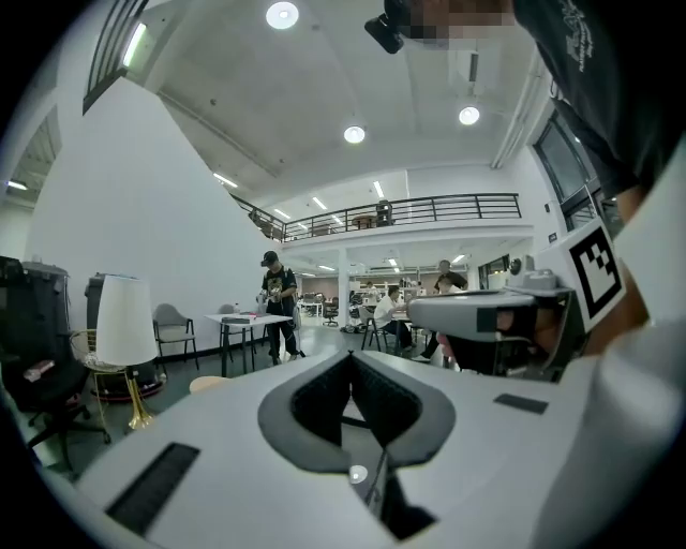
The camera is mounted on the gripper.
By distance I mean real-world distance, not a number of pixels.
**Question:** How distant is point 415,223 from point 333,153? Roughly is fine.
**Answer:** ~3.64 meters.

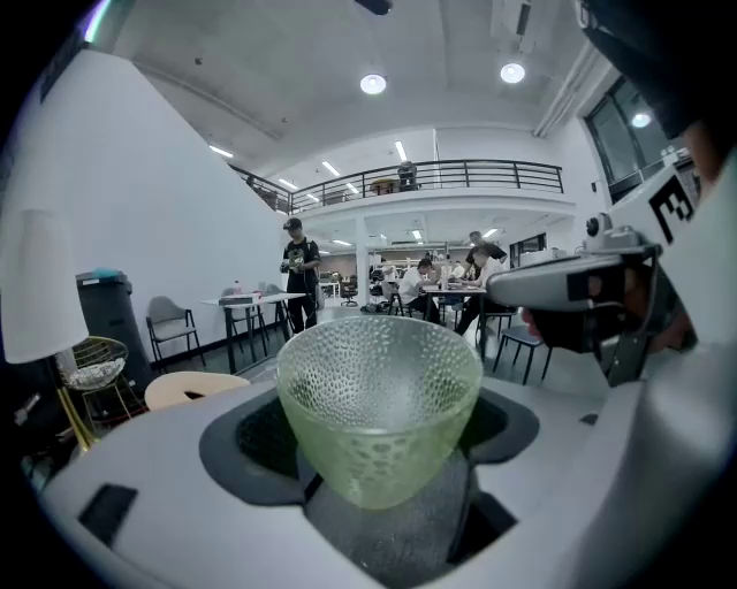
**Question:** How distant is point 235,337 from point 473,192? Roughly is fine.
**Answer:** ~5.04 meters.

